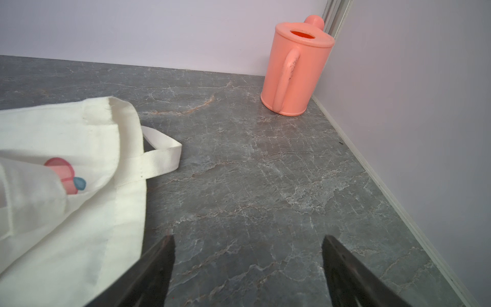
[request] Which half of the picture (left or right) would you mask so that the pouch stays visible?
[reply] Right
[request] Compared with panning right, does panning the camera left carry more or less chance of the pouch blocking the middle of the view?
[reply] More
